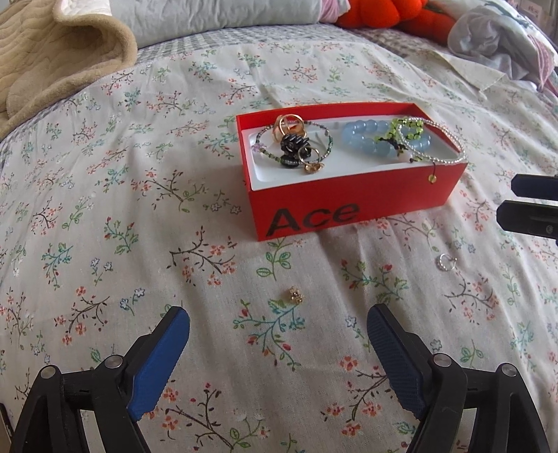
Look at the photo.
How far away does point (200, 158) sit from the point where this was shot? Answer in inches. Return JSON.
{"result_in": 9.9}
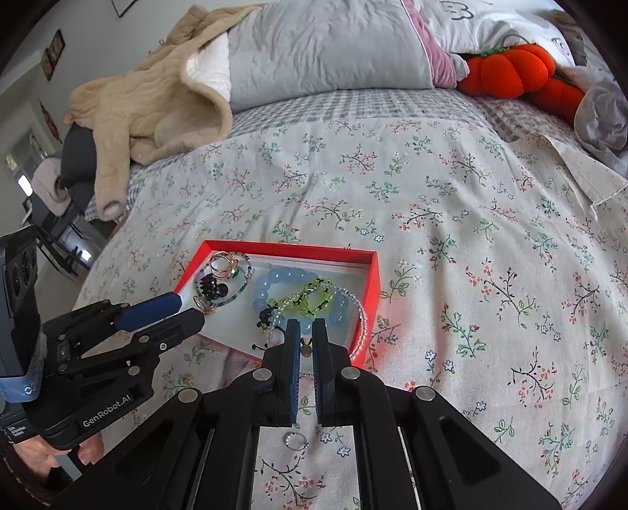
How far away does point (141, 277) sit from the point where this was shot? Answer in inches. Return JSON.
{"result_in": 13.1}
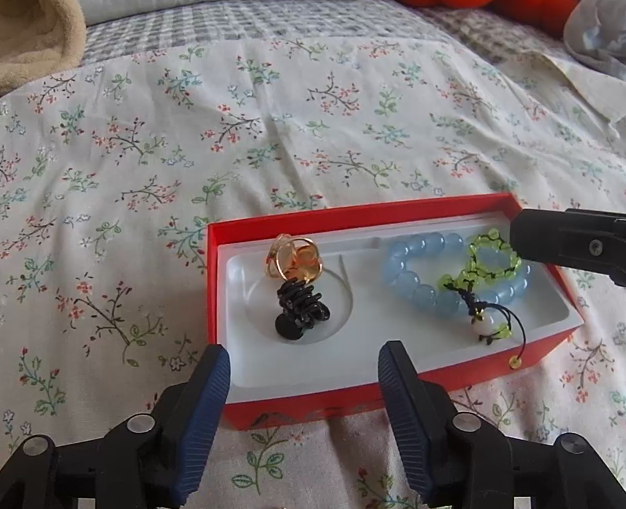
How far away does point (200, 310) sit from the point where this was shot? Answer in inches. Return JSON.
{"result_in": 8.4}
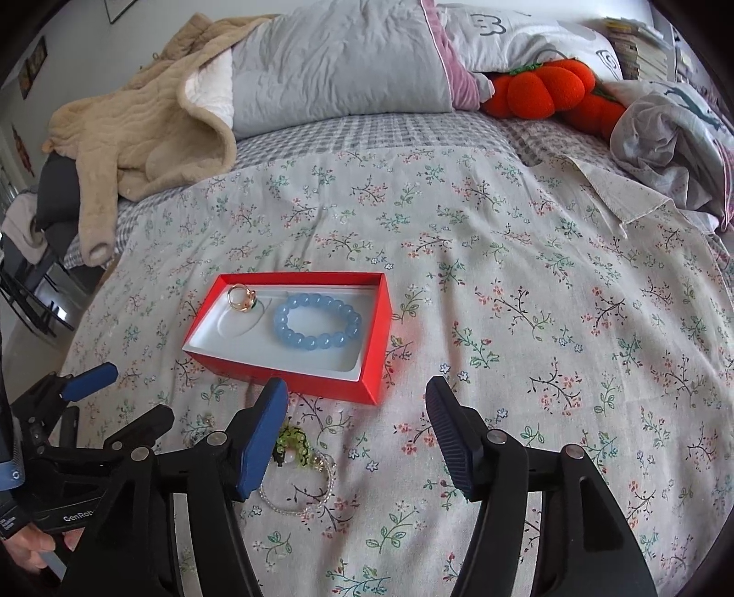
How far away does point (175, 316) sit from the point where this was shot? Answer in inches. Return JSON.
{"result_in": 13.0}
